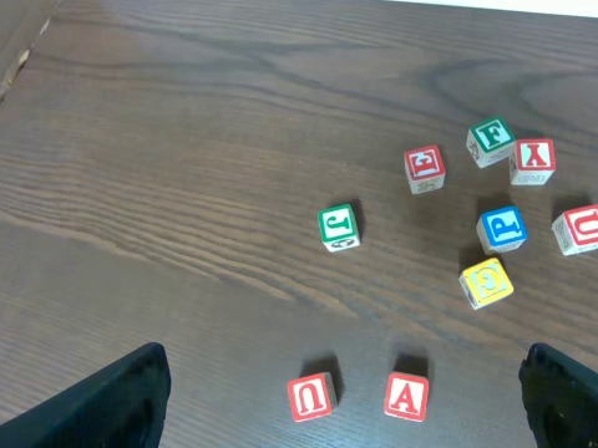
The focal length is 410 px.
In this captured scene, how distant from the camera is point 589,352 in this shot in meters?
0.29

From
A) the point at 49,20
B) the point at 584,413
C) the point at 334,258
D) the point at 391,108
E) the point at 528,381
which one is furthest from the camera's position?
the point at 49,20

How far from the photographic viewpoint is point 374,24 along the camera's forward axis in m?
0.45

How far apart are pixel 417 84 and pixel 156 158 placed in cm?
29.5

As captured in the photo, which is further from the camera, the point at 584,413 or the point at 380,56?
the point at 380,56

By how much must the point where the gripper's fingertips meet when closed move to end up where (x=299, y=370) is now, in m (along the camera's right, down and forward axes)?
(-0.008, 0.093, 0.256)

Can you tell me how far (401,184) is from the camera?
0.38m

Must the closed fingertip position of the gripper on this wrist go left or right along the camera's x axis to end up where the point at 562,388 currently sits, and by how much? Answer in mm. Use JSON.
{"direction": "right", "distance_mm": 40}

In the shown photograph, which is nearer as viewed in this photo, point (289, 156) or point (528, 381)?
point (528, 381)

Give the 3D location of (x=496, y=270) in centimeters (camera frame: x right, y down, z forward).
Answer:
(15.5, 3.7, 30.3)

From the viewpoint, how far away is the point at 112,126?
1.633 ft

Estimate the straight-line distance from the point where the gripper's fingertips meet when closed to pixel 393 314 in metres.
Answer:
0.26

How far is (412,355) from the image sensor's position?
1.082ft

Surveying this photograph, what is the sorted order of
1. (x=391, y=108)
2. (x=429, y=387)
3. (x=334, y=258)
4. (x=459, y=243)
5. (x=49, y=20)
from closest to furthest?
(x=429, y=387)
(x=459, y=243)
(x=334, y=258)
(x=391, y=108)
(x=49, y=20)

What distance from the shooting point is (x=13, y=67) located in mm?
567

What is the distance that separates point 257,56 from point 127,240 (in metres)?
0.25

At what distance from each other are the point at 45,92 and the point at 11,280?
0.24m

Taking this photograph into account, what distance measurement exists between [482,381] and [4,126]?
61.6cm

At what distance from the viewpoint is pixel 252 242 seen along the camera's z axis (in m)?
0.40

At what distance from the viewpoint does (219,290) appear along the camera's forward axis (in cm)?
39.5

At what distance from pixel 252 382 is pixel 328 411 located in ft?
0.27

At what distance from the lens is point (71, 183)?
48.5cm

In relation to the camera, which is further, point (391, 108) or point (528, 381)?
point (391, 108)

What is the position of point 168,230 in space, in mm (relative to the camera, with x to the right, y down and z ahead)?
(-132, 7, 431)

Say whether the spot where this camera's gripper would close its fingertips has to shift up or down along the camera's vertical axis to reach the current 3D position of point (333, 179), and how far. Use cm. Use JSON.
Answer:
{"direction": "up", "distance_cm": 7.7}

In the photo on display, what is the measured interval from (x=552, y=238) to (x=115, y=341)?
41.4 cm

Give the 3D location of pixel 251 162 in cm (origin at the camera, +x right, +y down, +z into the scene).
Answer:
(-4.9, -6.4, 43.1)
